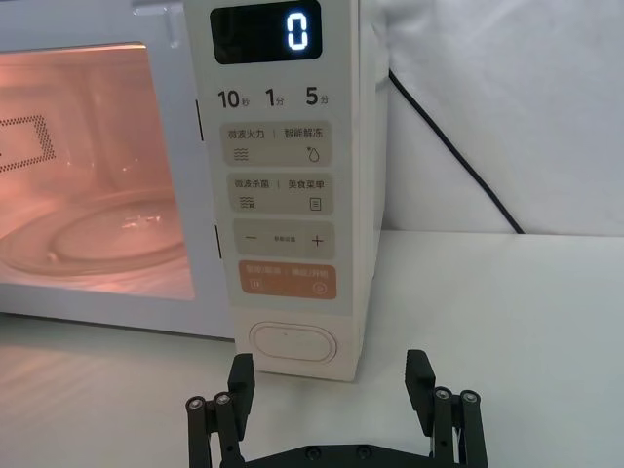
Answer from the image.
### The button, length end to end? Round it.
6 cm

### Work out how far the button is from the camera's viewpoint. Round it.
25 cm

